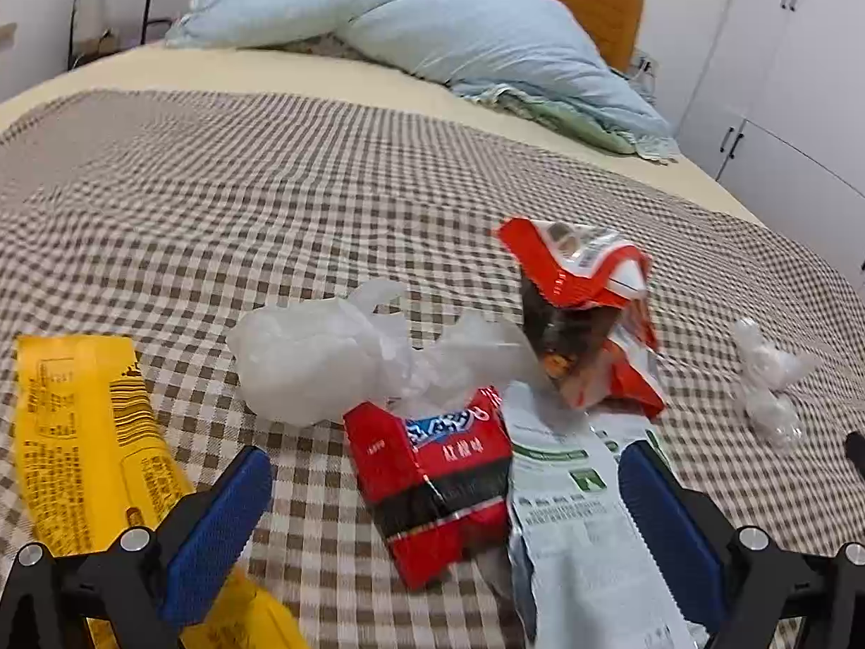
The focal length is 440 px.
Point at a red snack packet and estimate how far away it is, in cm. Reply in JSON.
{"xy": [436, 480], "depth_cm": 13.9}
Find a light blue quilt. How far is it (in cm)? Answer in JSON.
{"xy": [414, 29], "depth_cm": 84.4}
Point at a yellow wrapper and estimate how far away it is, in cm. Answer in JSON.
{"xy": [96, 453], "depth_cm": 10.8}
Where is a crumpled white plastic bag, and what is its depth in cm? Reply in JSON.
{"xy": [323, 354], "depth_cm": 14.8}
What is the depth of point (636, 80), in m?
1.528
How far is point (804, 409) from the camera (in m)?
0.285
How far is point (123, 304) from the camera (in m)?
0.191
